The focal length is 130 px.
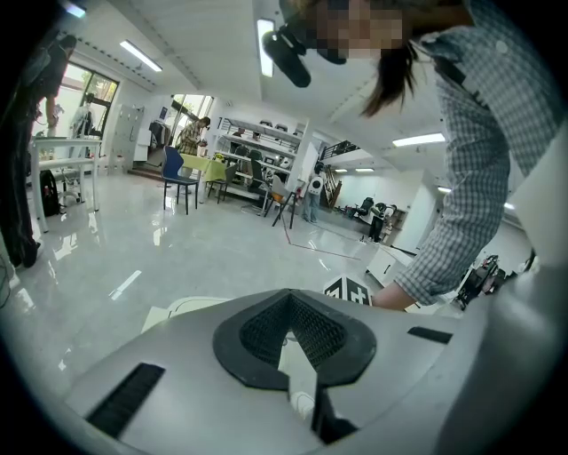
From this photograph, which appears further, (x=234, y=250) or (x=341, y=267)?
(x=341, y=267)

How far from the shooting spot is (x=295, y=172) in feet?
10.496

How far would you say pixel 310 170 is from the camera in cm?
543.5

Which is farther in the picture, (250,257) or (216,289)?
(250,257)

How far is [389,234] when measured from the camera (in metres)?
3.733

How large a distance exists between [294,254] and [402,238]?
430.5 centimetres

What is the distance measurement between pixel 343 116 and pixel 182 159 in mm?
3581

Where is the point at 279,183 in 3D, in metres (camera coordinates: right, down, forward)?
(-0.120, -0.665, 1.985)

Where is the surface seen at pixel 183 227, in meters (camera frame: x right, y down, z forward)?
(-1.115, -0.001, 1.237)

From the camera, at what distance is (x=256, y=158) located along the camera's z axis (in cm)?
285.5

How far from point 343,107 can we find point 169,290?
3800 mm

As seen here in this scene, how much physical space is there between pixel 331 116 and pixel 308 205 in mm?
2393

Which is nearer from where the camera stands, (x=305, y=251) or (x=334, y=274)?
(x=334, y=274)

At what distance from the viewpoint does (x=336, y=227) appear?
12.680 ft

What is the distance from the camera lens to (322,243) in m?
2.122

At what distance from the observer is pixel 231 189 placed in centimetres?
303.9

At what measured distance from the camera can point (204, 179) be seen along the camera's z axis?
6.158 ft
